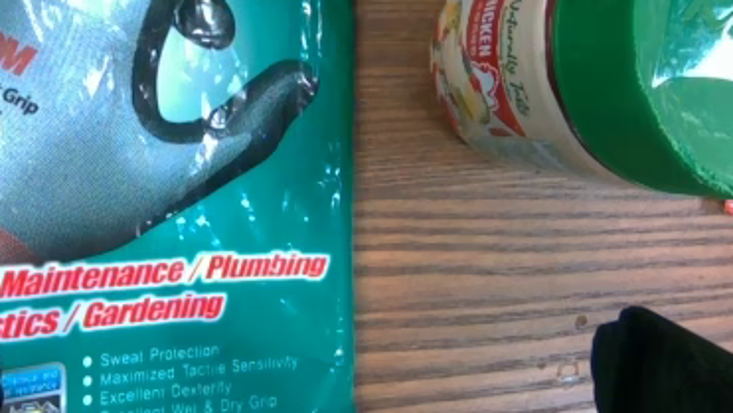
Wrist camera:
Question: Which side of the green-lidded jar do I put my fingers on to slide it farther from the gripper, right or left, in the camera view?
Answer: Left

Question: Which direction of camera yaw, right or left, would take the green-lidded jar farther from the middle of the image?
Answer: Left

